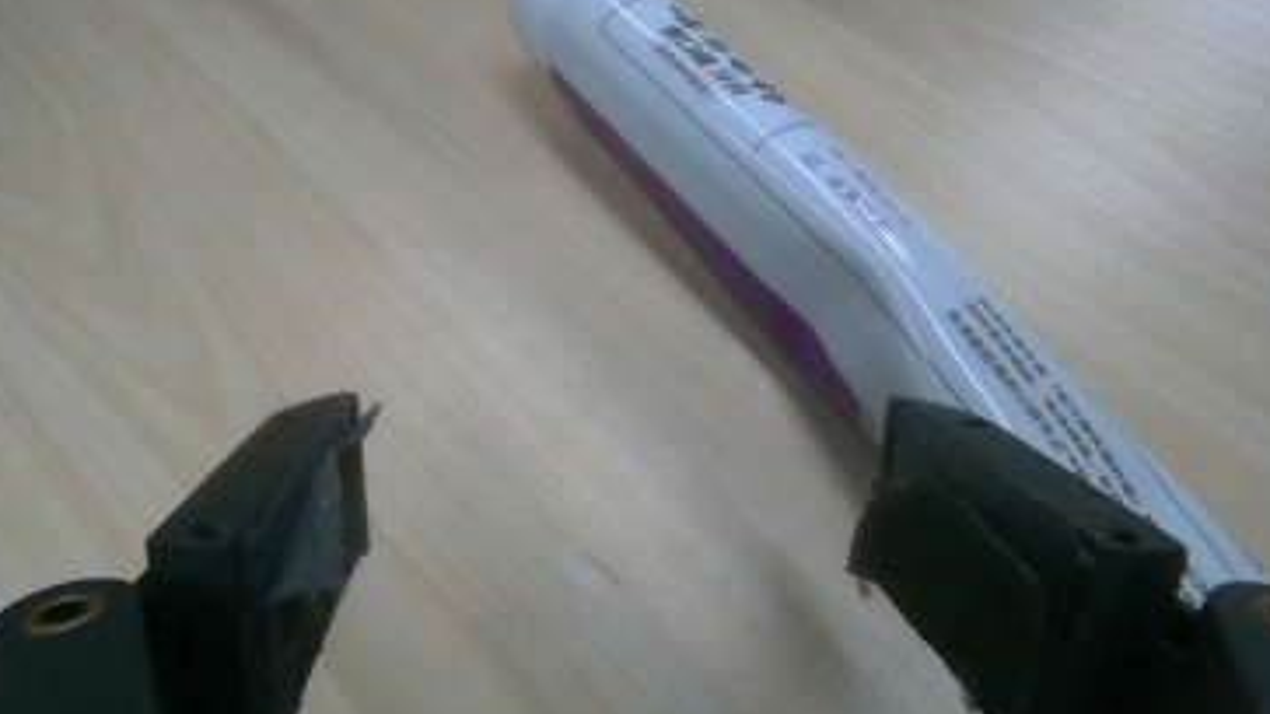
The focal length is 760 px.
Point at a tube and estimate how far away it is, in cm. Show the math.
Position in the image: (872, 306)
Edges: (798, 368), (932, 234)
Size in pixels = sqrt((932 - 798)^2 + (368 - 234)^2) = 190 px
True size: about 3.2 cm
Depth = focal length * true size / size in pixels = 760 * 3.2 / 190 = 12.8 cm
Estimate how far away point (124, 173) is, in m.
0.176
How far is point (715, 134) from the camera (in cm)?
13.7
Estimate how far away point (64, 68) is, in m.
0.194
